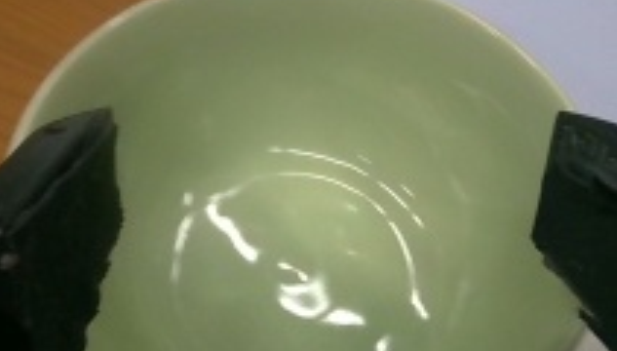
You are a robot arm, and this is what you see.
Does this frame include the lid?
No

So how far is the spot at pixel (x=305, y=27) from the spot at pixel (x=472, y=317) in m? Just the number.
0.089

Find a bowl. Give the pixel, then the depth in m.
(x=305, y=212), 0.193 m

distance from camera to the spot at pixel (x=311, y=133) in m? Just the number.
0.192

